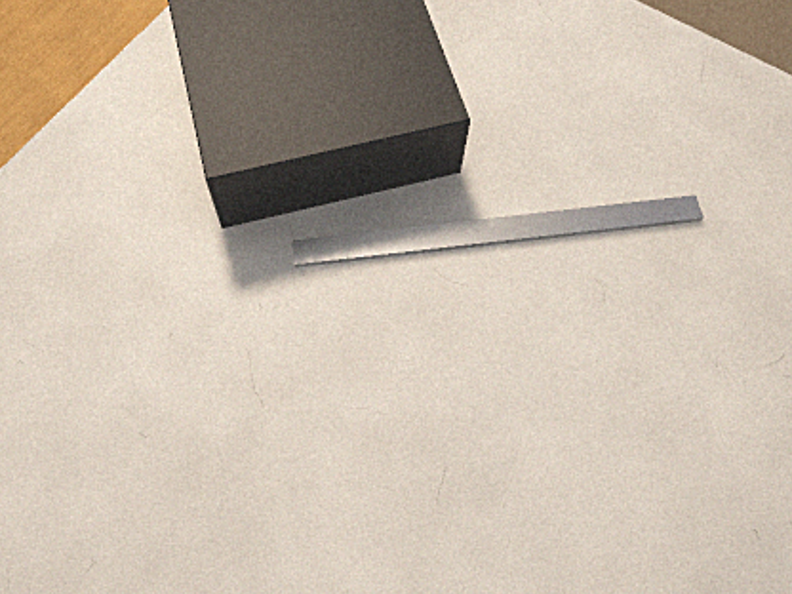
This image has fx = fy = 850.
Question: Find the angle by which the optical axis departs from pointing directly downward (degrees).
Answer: 22 deg

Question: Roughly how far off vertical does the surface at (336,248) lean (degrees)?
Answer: 89 deg

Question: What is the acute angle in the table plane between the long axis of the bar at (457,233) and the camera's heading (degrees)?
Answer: 77 deg

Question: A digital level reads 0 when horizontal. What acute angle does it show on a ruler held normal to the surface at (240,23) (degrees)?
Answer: 90 deg

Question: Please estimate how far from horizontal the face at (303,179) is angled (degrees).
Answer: 90 deg

